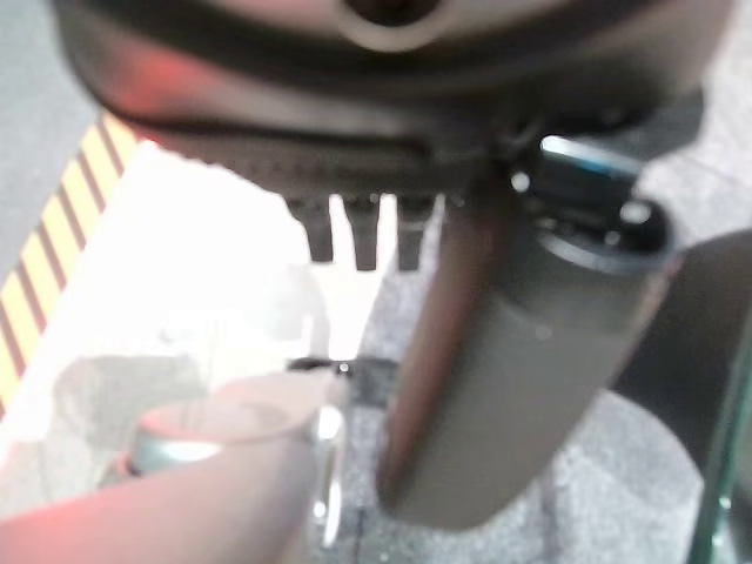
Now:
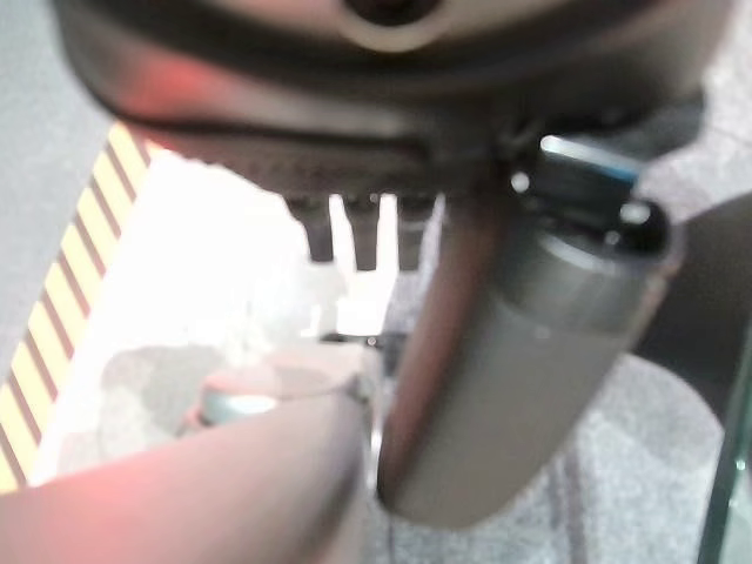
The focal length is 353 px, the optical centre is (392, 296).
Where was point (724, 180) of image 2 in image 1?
[705, 214]
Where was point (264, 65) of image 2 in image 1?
on the gripper
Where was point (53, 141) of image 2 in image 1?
[23, 146]
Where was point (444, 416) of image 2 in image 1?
on the gripper
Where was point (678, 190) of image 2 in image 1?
hidden
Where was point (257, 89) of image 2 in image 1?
on the gripper
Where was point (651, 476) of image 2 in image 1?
[630, 515]
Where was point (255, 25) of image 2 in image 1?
on the gripper
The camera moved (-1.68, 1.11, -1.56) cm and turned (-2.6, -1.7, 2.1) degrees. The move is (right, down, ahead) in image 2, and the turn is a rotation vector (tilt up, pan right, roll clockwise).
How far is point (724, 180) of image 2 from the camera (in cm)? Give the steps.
Same point in image 1: (705, 214)
Lens distortion: small
Without the rotation = (705, 214) rotated by (2.6, 1.7, -2.1) degrees = (725, 182)
Disparity in y = 182 - 180 = 2 px, too small to triangulate
Depth by eye ≈ 60.8 cm
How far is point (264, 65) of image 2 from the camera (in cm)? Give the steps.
Same point in image 1: it moves with the camera, so can't triangulate
Depth by eye ≈ 4.3 cm
